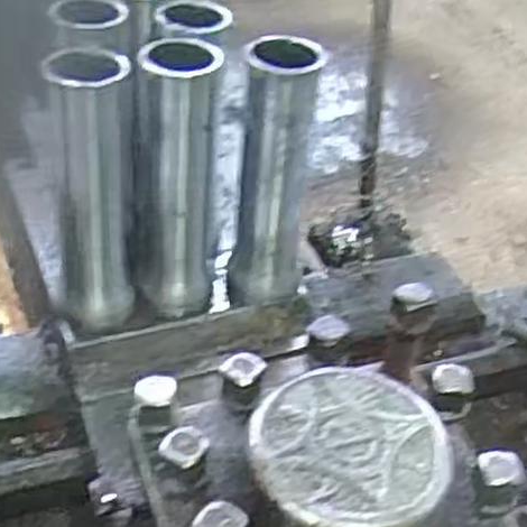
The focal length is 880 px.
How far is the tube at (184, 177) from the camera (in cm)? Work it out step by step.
Opposite edges: (179, 38), (176, 319)
True size: about 19.3 cm
Apparent size = sqrt((179 - 176)^2 + (319 - 38)^2) = 281 px
Depth = focal length * true size / apparent size = 880 * 19.3 / 281 = 60.4 cm
